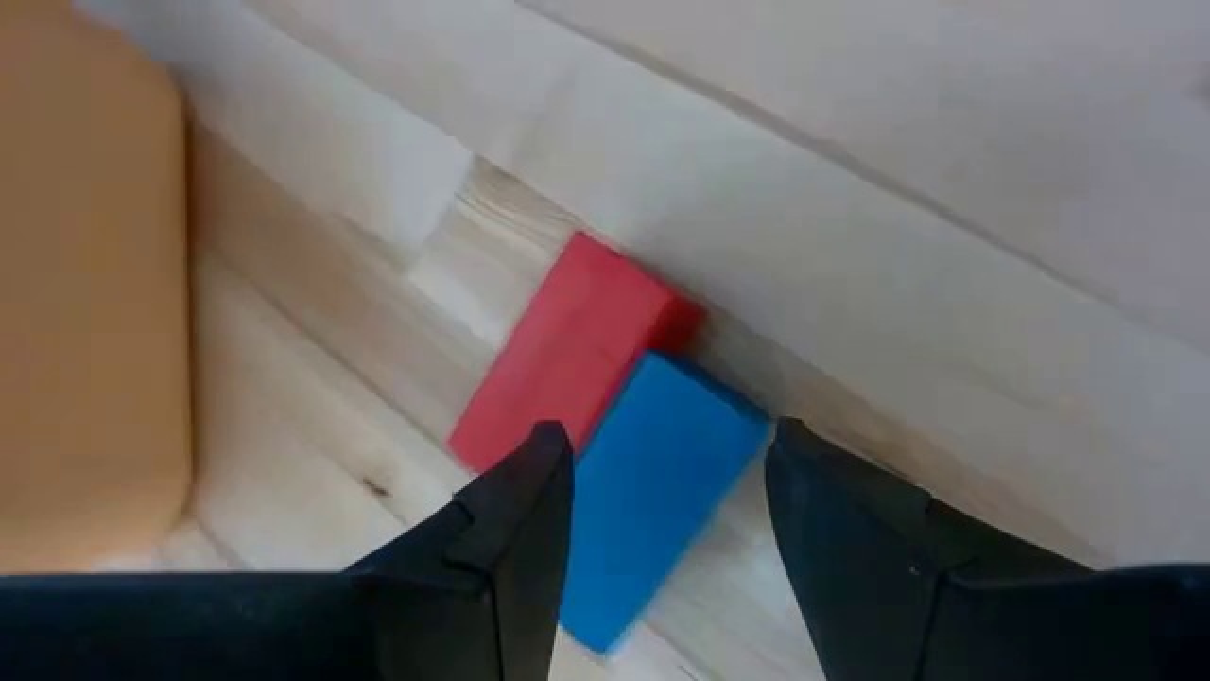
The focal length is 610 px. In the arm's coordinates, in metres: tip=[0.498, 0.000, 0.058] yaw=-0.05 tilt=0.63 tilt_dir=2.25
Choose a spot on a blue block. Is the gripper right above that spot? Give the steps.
Blue block: at (653, 492)
Where the gripper would land: (696, 448)
Gap right in the image ≈ -0.010 m
Gap up in the image ≈ -0.008 m
Image right, in the arm's axes = (cos(yaw), sin(yaw)) = (cos(-0.05), sin(-0.05)) = (0.999, -0.050)
Image up, in the arm's axes = (-sin(yaw), cos(yaw)) = (0.050, 0.999)
Move = gap right × image right + gap up × image up = -0.010 × (0.999, -0.050) + (-0.008) × (0.050, 0.999) = (-0.010, -0.007) m
Goal = tip + move = (0.498, 0.000) + (-0.010, -0.007) = (0.488, -0.007) m
Distance to move = √((-0.010)² + (-0.007)²) = 0.012 m
Lined up (within 0.02 m)? 0.012 < 0.02, so yes
